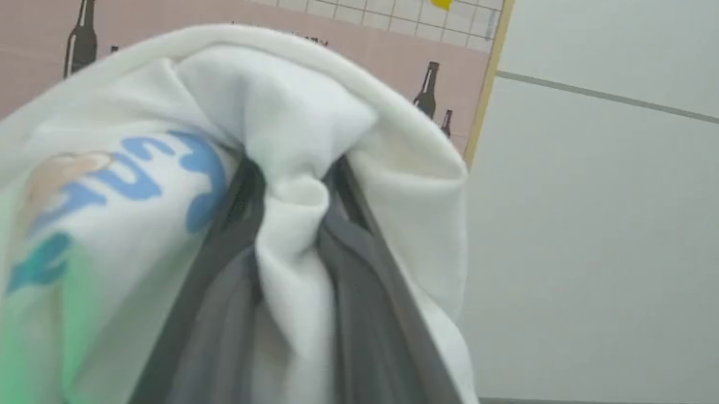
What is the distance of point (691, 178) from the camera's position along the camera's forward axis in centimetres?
135.4

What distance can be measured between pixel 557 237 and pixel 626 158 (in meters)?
0.256

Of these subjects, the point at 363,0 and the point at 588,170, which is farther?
the point at 588,170

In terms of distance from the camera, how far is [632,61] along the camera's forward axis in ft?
4.029

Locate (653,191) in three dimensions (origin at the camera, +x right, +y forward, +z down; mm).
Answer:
(735, 1339, -34)

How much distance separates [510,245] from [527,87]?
38.7 centimetres

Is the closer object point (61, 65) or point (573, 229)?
point (61, 65)

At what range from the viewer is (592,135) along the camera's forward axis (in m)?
1.231

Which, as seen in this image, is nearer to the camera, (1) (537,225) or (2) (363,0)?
(2) (363,0)

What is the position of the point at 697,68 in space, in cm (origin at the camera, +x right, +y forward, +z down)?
(84.1, 128.8, -34.0)

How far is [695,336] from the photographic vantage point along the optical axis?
155.9 centimetres

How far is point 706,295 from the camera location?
151.7 cm

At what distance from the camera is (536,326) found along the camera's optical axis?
4.473 feet

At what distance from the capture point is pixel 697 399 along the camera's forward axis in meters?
1.567

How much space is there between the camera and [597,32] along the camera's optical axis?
46.26 inches

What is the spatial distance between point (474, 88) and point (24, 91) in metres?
0.797

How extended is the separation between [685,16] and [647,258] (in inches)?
24.45
